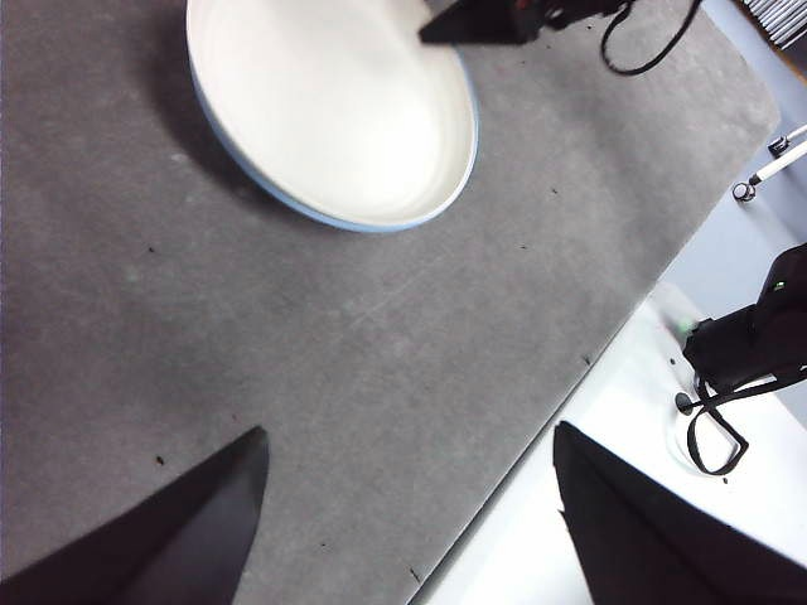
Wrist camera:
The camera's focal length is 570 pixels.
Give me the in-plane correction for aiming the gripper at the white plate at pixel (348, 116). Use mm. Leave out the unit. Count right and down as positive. -47, -53
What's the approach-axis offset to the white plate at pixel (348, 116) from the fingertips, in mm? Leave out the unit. 329
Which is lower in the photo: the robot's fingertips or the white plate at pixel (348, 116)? the robot's fingertips
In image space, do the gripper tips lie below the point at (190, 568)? no
